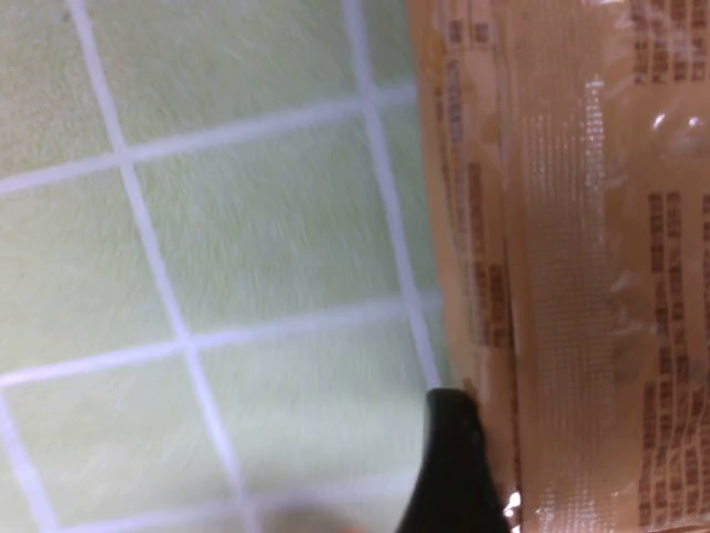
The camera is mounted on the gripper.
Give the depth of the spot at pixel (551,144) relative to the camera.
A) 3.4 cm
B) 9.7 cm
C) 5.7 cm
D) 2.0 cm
B
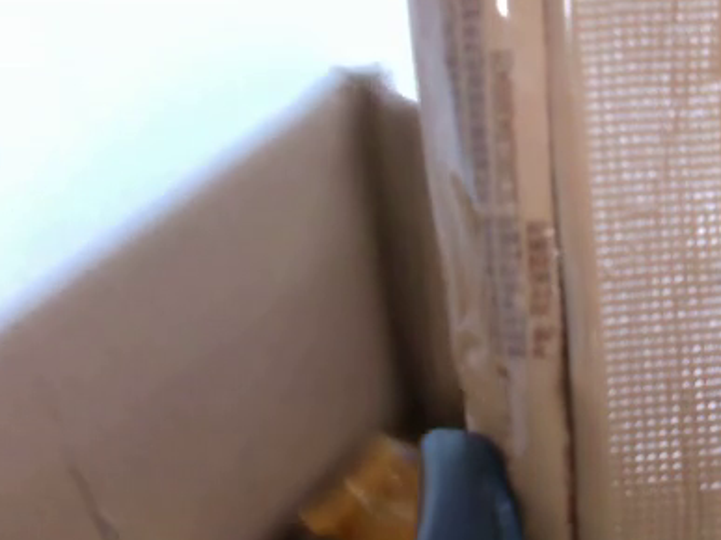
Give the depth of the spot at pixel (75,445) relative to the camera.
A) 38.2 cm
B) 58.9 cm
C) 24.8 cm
A
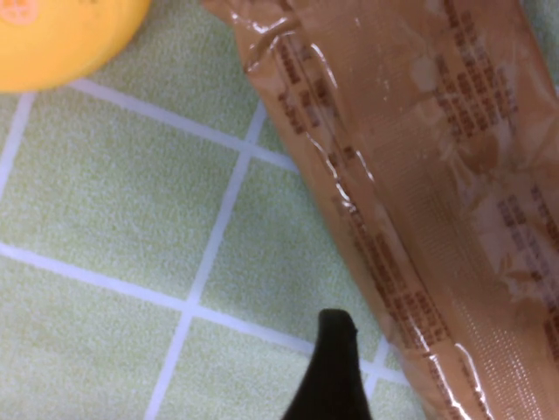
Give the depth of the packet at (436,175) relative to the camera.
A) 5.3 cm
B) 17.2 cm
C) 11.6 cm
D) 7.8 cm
C
